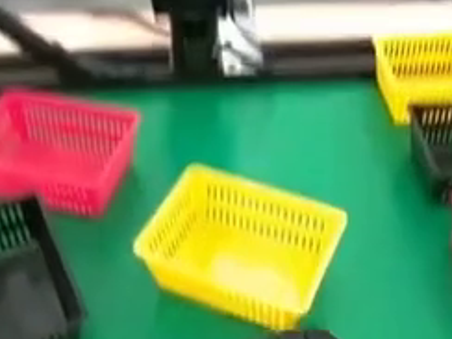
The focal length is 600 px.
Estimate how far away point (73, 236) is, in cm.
56.1
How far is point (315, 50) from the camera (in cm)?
74.6
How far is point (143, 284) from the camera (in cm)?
52.6
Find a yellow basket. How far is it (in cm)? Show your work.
Location: (238, 239)
Edges: (213, 305), (258, 184)
Span in the image = sqrt((258 - 213)^2 + (305 - 184)^2) = 129 px
True span ≈ 11.6 cm
Distance = focal length * true span / span in the image = 600 * 11.6 / 129 = 54.0 cm
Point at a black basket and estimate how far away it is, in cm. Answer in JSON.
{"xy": [4, 310], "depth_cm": 50.1}
